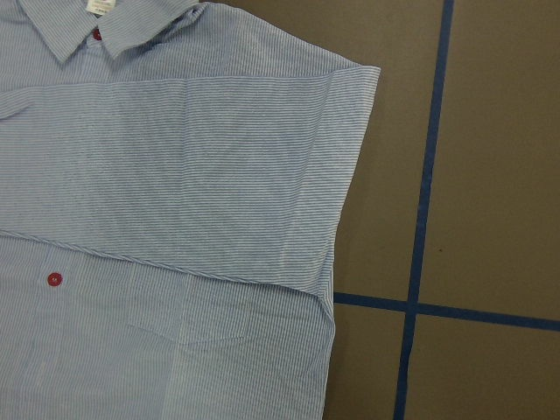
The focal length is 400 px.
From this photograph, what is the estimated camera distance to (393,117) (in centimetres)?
39.2

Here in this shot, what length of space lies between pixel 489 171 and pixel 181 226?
0.979ft

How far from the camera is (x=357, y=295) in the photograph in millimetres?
382

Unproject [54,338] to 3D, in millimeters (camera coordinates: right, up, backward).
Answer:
(-211, -121, -376)

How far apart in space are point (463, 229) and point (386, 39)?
0.20m

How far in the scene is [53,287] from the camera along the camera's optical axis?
0.38 metres

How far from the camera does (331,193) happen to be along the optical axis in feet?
1.23

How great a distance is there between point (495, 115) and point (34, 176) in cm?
44.7

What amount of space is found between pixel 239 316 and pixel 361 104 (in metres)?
0.23

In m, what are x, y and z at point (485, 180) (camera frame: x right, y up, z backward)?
(0.195, 0.027, -0.387)

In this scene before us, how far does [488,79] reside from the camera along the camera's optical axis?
0.39 m

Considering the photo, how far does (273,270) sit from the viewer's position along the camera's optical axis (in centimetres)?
36.9

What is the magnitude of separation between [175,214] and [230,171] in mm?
67

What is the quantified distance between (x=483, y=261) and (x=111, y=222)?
35.4cm

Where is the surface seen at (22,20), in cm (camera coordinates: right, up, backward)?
(-25.5, 18.5, -39.6)

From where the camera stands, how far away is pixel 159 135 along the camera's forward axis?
0.39m

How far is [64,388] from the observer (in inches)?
14.65

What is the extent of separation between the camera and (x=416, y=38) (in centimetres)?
39.6
